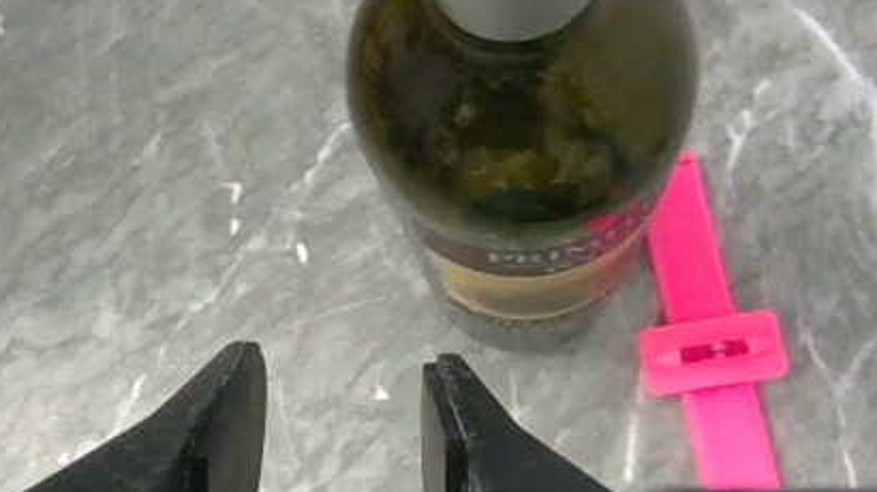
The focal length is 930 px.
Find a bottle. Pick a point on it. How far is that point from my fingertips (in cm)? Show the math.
Where the fingertips would meet: at (346, 378), depth ≈ 14.9 cm
Bottle: at (520, 50), depth ≈ 15.6 cm
Ahead = object depth - fingertip depth = 15.6 - 14.9 = 0.7 cm
Right of the fingertips ≈ 2.9 cm
Down from the fingertips ≈ -5.4 cm
Straight-line distance = sqrt(ahead^2 + right^2 + down^2) = sqrt(0.7^2 + 2.9^2 + (-5.4)^2) = 6.2 cm
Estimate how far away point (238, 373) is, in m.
0.132
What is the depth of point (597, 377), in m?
0.355
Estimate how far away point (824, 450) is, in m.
0.337
